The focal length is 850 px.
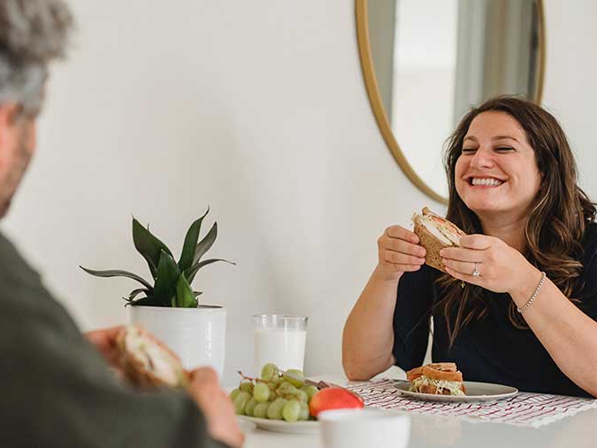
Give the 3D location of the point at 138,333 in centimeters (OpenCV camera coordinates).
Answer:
(-17, 12, 92)

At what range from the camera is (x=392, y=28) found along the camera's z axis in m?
2.08

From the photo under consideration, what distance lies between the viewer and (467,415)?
1.33 metres

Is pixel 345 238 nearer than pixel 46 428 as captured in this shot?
No

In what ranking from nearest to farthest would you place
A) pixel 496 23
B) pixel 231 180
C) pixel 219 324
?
pixel 219 324
pixel 231 180
pixel 496 23

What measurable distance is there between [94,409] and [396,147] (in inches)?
60.7

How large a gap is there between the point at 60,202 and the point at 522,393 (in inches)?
37.1

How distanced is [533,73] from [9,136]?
223 centimetres

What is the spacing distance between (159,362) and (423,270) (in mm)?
1155

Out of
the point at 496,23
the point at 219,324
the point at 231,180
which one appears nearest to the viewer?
the point at 219,324

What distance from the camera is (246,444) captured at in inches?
41.6

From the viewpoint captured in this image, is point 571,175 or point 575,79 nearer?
point 571,175

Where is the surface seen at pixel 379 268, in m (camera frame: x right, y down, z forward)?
(0.17, 0.09, 1.75)

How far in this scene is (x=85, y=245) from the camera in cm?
142

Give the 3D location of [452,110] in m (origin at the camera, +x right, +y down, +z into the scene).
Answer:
(0.43, -0.31, 2.35)

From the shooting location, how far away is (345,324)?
76.2 inches

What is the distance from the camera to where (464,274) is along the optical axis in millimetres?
1552

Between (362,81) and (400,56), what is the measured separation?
7.2 inches

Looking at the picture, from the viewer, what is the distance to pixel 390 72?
2085 mm

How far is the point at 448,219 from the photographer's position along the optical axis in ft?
6.61

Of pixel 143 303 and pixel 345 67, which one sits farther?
pixel 345 67

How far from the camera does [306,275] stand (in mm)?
1897

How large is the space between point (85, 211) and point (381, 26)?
95 cm
